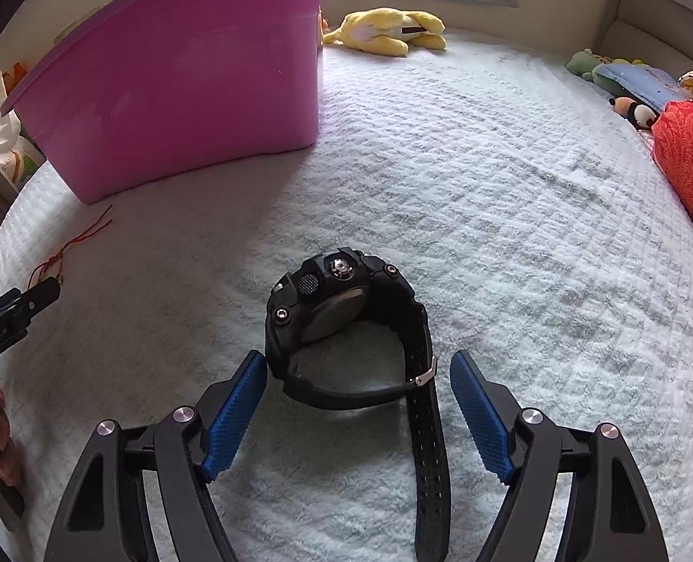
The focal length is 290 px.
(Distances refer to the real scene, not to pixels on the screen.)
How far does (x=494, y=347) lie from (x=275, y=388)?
0.11 m

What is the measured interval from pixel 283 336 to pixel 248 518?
0.285 feet

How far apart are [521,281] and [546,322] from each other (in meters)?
0.03

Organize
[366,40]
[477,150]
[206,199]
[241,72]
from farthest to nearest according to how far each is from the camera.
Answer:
[366,40]
[477,150]
[206,199]
[241,72]

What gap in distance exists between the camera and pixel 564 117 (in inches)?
11.99

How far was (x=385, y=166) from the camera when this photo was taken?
8.40 inches

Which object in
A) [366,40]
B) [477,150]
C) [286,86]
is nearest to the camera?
[286,86]

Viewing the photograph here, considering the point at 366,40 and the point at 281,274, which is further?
the point at 366,40

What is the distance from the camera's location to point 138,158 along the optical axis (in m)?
0.21

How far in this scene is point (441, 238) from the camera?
17.0 cm

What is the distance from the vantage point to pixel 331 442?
0.363ft

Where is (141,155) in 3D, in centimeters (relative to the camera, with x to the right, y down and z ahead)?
(-19.1, -11.7, 20.5)

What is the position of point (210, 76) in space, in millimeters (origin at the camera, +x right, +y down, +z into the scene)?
(-101, -150, 160)

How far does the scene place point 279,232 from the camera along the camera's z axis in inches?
7.10

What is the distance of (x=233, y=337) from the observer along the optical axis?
141 millimetres

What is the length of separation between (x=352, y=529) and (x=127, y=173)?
331 millimetres

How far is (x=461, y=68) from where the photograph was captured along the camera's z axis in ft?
1.32

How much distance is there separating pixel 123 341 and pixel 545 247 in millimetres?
280

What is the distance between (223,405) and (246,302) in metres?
0.08

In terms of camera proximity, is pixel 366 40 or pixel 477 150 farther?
pixel 366 40

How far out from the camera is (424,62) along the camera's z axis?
1.346ft

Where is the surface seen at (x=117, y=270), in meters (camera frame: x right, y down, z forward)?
(-0.177, -0.009, 0.175)

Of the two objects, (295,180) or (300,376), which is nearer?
(300,376)
